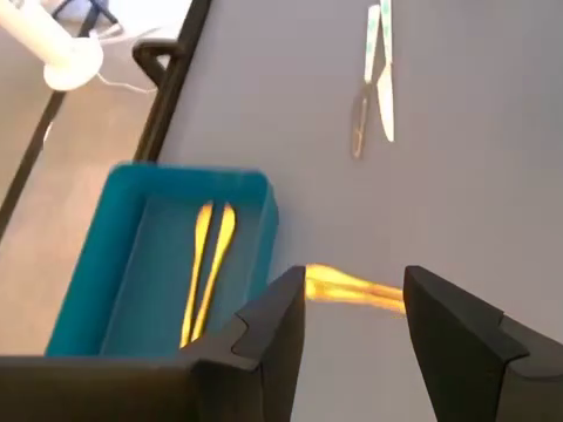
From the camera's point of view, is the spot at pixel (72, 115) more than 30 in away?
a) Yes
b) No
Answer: a
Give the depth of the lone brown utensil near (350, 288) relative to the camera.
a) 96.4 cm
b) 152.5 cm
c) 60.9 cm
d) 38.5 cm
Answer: d
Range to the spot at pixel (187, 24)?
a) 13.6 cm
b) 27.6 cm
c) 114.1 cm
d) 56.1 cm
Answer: d
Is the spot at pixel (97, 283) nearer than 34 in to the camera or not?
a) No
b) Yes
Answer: b
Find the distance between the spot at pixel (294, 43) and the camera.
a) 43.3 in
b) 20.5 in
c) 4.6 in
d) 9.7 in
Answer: b
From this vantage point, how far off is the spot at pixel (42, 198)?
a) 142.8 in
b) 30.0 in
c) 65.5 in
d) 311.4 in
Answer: c
